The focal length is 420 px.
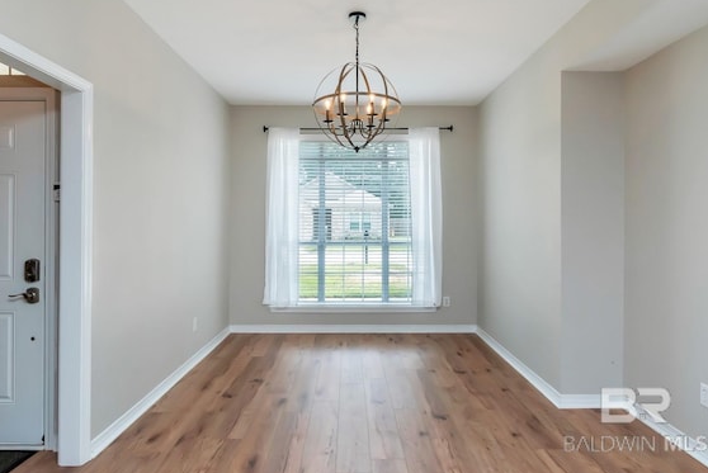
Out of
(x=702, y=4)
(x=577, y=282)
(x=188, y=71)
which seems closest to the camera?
(x=702, y=4)

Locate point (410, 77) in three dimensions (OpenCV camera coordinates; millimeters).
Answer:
(560, -1572, 4123)

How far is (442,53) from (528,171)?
1.27 m

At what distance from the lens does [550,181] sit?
3289mm

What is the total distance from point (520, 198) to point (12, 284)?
3.86m

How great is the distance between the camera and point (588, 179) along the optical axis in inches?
122

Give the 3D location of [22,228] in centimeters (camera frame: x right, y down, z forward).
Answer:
(-195, -5, 248)

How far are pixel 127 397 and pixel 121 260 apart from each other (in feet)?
3.05

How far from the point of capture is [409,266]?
5.26 m

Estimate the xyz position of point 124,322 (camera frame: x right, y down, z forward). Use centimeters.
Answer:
(-152, 57, 282)

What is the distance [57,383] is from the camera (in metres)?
2.48

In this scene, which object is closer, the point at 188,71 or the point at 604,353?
the point at 604,353

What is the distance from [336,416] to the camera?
3008 mm

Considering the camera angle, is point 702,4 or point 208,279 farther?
point 208,279

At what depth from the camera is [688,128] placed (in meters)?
2.52

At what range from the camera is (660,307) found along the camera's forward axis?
2.77m

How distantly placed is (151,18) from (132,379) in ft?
8.25

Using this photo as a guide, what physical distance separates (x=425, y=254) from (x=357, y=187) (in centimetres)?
118

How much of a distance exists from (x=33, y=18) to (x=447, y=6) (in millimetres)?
2313

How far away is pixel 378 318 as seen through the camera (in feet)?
17.3

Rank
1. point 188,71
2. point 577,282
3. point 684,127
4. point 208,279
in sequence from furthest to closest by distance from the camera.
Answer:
point 208,279, point 188,71, point 577,282, point 684,127

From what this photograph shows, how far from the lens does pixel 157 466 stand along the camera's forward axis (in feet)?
7.87
